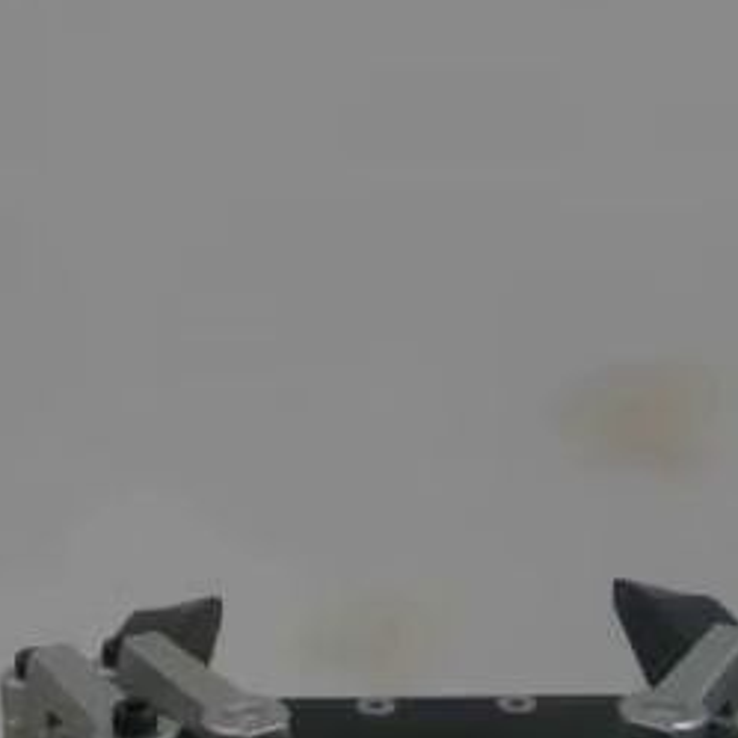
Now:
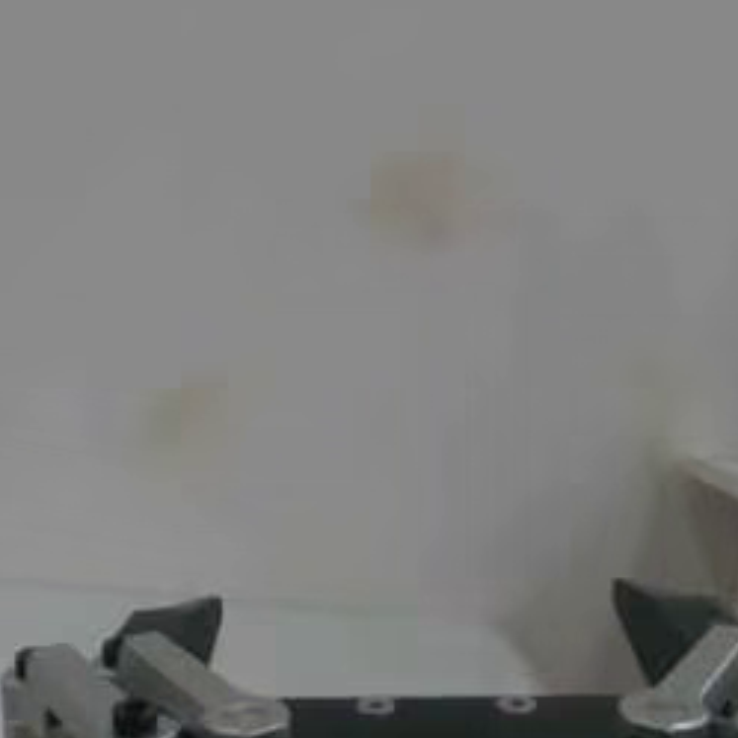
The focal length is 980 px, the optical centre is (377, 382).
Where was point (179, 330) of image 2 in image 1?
[370, 557]
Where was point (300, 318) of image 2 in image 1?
[506, 549]
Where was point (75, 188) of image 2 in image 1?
[267, 398]
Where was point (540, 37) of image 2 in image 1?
out of view
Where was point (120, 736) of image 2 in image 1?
on the gripper
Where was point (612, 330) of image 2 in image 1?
out of view
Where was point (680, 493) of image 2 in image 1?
out of view
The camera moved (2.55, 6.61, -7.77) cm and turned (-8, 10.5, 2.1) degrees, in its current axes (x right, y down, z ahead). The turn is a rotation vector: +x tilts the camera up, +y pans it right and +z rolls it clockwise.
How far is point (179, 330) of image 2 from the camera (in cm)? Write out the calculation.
Match in image 1: (370, 557)
Lens distortion: small
With the camera's turn undone = (370, 557) rotated by (8, -10.5, -2.1) degrees = (193, 423)
Shift in y = 423 - 330 = 93 px
Pixels from centre = 423 - 382 = 41 px
Depth = (focal length * move down - pixels from centre * move ahead) / shift = (980 * 6.61 - 41 * (-7.77)) / 93 = (6477.8 - (-318.57)) / 93 = 6796.37 / 93 = 73.1 cm
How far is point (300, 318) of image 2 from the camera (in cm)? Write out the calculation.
Match in image 1: (506, 549)
Lens distortion: small
With the camera's turn undone = (506, 549) rotated by (8, -10.5, -2.1) degrees = (328, 408)
Shift in y = 408 - 318 = 90 px
Pixels from centre = 408 - 382 = 26 px
Depth = (focal length * move down - pixels from centre * move ahead) / shift = (980 * 6.61 - 26 * (-7.77)) / 90 = (6477.8 - (-202.02)) / 90 = 6679.82 / 90 = 74.2 cm
